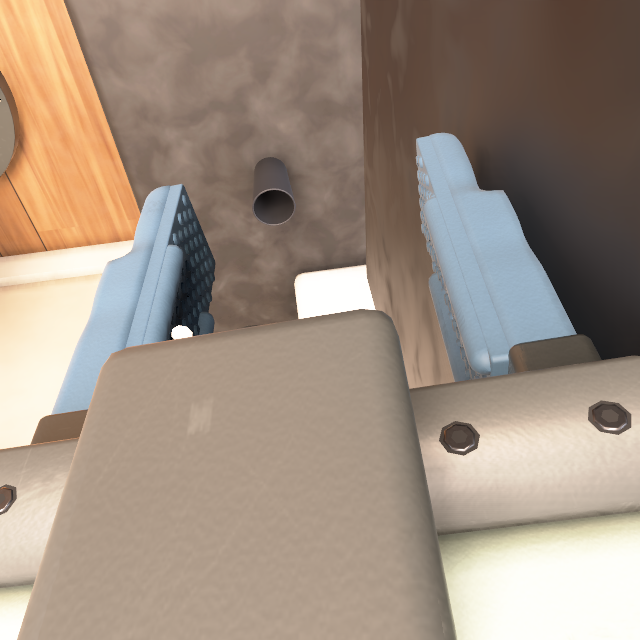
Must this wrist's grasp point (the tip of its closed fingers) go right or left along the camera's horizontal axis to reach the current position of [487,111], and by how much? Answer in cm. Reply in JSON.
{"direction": "right", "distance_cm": 4.3}

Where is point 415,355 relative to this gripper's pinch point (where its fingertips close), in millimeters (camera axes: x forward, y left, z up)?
(108, -48, -48)

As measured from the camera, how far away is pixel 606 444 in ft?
0.21

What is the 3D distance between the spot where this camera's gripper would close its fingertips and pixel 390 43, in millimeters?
112

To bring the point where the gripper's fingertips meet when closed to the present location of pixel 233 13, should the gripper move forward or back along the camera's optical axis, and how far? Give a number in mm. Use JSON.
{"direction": "forward", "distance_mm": 442}

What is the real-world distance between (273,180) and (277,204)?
49 millimetres

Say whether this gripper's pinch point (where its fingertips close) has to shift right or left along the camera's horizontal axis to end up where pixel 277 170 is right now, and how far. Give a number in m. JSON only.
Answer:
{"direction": "left", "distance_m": 0.049}

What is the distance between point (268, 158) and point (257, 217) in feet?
0.29

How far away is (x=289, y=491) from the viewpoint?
4.4cm

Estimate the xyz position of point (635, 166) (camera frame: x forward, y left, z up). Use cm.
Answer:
(7.9, -4.5, 2.2)

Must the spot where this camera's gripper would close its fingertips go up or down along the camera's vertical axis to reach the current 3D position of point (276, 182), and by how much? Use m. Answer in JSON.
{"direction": "up", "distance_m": 0.131}

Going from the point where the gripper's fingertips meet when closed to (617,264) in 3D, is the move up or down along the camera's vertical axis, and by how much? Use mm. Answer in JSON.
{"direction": "down", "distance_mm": 23}

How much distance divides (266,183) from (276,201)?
0.06 meters

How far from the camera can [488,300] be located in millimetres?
98

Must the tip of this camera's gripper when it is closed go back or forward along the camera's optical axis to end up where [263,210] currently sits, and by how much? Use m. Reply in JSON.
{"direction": "forward", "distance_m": 0.545}

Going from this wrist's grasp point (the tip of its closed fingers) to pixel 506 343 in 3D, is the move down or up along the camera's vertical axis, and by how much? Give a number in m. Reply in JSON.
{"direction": "down", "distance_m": 0.036}

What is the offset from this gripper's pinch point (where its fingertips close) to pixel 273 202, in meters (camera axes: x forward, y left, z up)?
(0.562, 0.056, 0.118)

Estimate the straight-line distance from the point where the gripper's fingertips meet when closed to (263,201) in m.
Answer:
0.57

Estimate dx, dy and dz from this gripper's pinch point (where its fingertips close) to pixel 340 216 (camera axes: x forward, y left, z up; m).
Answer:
(0.638, -0.032, 0.114)

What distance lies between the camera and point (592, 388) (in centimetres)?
7.0
